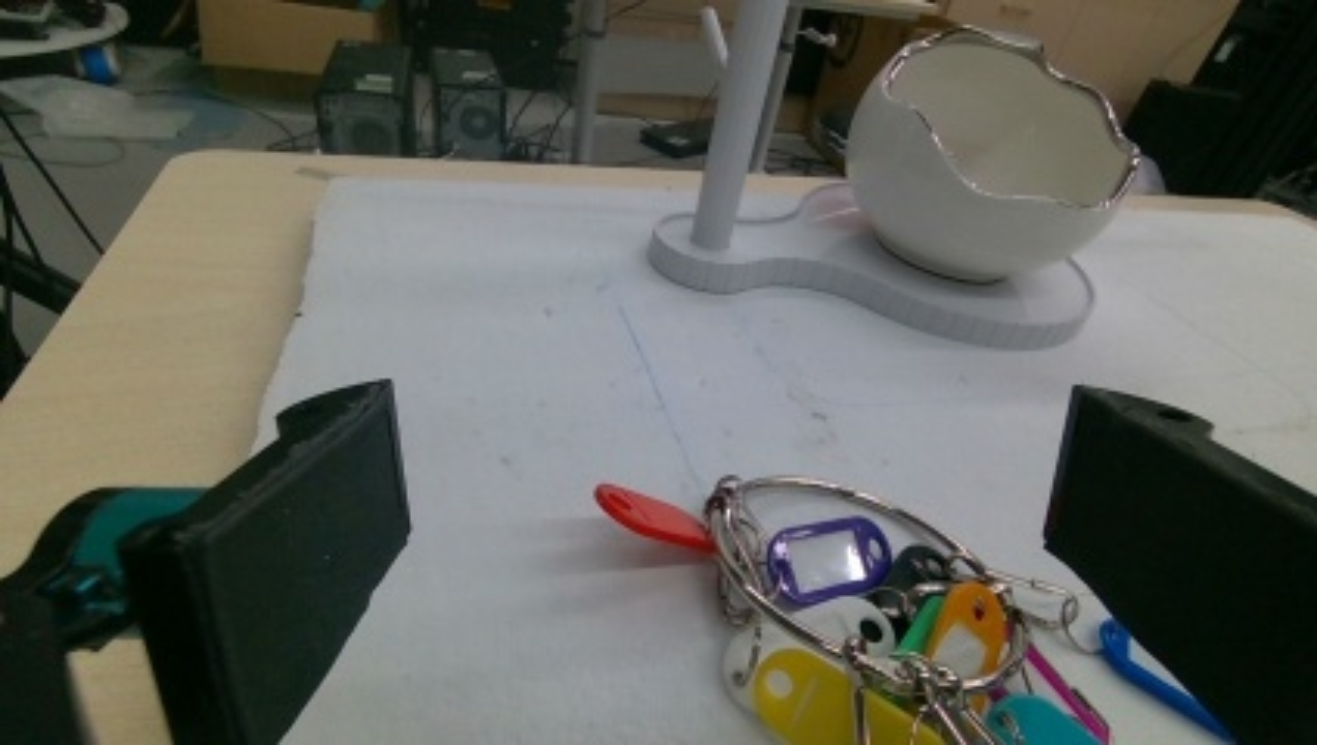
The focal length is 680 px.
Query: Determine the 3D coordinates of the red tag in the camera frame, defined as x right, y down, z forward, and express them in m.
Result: (0.000, 0.041, 0.187)
